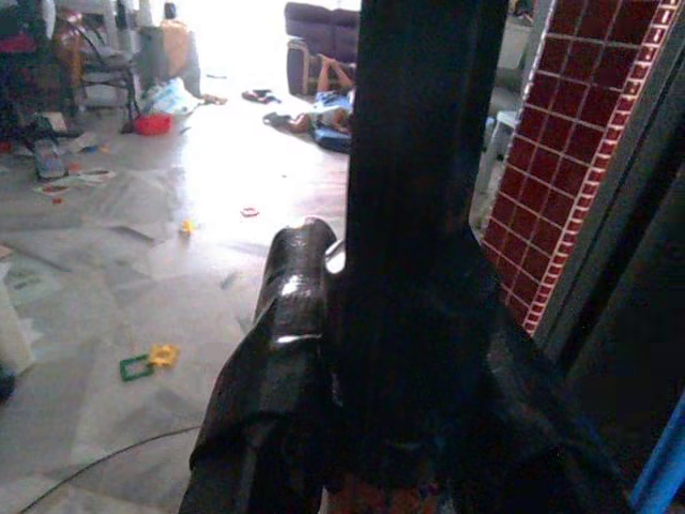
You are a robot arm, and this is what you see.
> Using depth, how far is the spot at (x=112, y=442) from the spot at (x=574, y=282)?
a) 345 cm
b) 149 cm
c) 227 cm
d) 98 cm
d
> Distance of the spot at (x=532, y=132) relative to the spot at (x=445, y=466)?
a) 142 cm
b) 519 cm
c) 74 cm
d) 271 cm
c
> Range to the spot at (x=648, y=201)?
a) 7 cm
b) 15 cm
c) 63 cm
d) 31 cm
c
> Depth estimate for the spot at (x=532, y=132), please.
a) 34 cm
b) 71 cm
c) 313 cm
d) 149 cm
b
